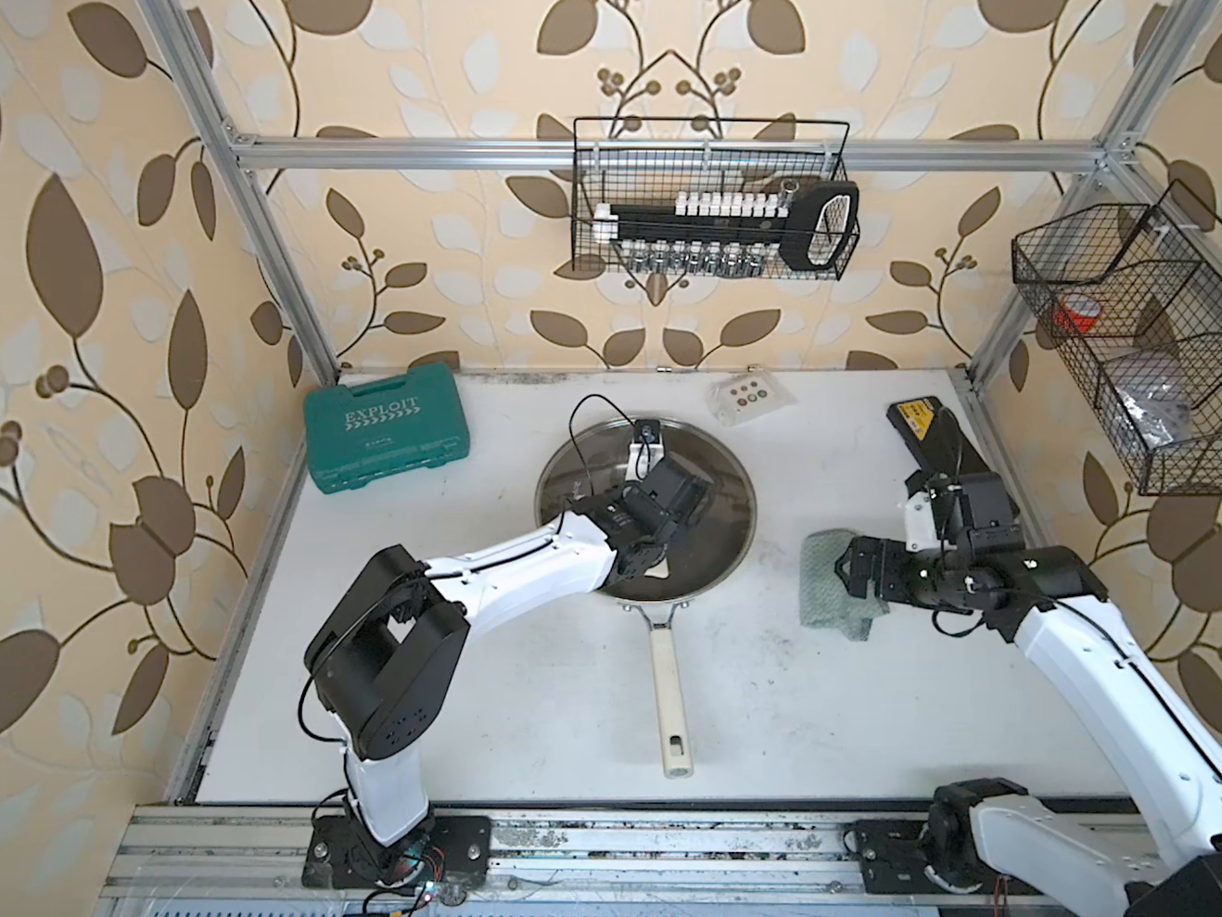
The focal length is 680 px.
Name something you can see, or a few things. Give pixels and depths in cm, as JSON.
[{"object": "green microfibre cloth", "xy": [826, 600], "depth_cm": 92.8}, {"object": "brown frying pan cream handle", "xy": [679, 763], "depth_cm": 70.2}, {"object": "green plastic tool case", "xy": [367, 428], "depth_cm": 108.5}, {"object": "clear plastic bag", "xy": [1159, 409], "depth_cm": 73.9}, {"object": "black socket set holder", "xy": [812, 224], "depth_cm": 85.0}]
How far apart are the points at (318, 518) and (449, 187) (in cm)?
53.5
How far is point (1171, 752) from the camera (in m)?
0.436
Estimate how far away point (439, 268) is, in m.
1.091
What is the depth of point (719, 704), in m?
0.868
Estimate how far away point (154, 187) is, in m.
0.816
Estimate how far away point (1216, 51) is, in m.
0.794
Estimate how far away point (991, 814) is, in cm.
62.3
